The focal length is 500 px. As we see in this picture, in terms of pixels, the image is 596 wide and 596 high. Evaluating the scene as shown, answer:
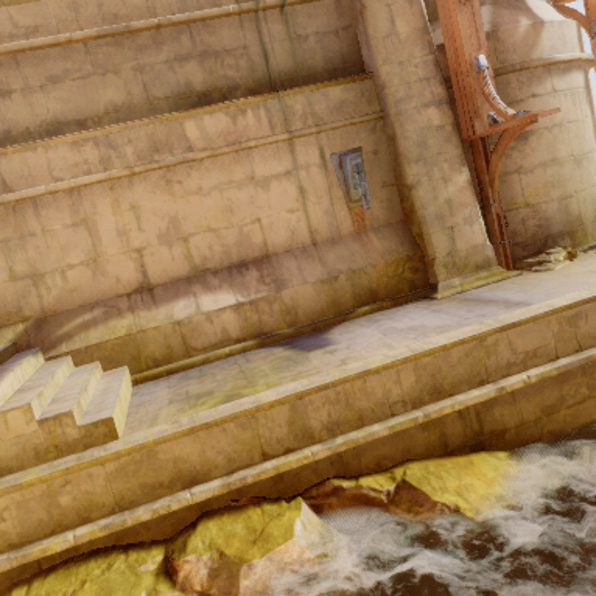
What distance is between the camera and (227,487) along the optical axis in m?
5.24

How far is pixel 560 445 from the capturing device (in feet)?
21.2

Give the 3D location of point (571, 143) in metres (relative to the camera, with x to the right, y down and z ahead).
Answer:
(4.87, -2.78, 9.12)

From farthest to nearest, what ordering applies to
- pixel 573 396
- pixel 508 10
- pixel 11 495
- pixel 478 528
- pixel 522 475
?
pixel 508 10 → pixel 573 396 → pixel 522 475 → pixel 478 528 → pixel 11 495

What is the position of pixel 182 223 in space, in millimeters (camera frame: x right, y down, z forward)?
(-1822, -1184, 7668)

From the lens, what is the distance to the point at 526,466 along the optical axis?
605 centimetres

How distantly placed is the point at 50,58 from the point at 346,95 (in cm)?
462

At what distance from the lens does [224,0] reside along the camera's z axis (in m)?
7.67

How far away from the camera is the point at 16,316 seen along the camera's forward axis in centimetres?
717

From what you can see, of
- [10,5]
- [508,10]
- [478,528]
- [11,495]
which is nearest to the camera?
[11,495]

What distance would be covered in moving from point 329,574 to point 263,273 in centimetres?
432

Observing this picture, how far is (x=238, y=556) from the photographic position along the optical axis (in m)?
4.91

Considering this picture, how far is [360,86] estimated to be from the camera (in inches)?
323

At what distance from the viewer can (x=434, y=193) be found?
8167 millimetres

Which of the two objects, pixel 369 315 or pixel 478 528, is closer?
pixel 478 528

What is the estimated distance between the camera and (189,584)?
4.88m

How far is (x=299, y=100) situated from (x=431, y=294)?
12.5 ft

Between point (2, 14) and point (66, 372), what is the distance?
5.29m

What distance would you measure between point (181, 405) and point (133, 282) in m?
2.53

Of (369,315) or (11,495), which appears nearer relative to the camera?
(11,495)

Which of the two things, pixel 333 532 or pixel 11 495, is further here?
pixel 333 532

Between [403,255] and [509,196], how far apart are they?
2.27m

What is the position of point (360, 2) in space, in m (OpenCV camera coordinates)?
(0.99, -4.79, 7.91)
